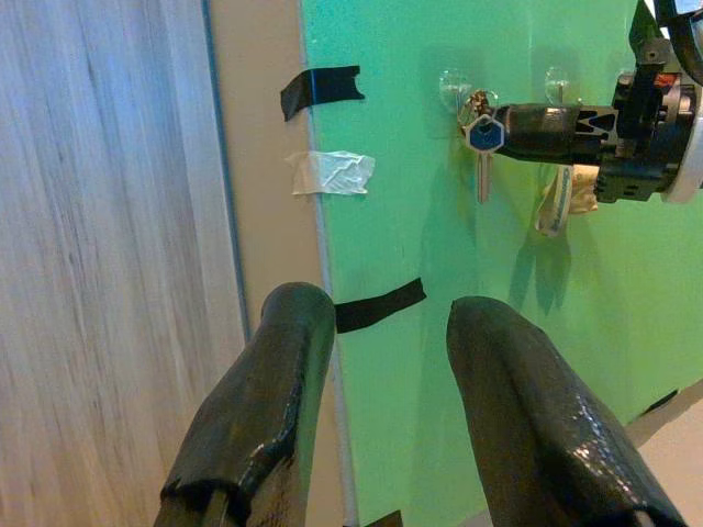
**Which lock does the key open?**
I can't tell from the photo which lock the key opens.

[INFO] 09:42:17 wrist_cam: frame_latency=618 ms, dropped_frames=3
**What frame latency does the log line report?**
The log line reports a frame latency of 618 ms.

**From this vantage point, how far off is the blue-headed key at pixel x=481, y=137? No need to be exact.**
about 23 centimeters

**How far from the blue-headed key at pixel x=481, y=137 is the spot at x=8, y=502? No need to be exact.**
about 38 centimeters

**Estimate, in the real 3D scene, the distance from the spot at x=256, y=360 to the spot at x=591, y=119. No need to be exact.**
about 22 centimeters

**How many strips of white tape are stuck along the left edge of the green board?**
One

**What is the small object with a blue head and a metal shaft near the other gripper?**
It is a key.

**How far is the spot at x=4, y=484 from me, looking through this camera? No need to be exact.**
about 30 centimeters

